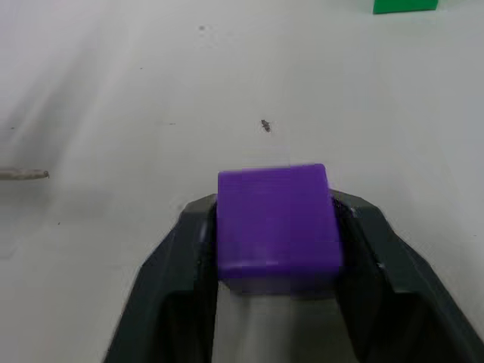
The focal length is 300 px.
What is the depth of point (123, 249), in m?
0.104
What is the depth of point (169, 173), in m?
0.120
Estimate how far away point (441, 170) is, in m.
0.103
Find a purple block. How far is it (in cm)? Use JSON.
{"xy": [277, 237], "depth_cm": 7.2}
